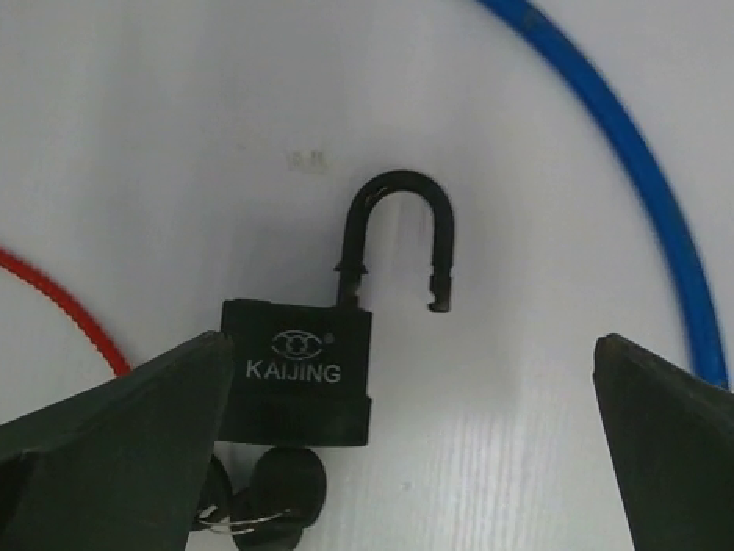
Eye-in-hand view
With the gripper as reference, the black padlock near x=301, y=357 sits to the left.
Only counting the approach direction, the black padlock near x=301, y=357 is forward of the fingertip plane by 2.6cm.
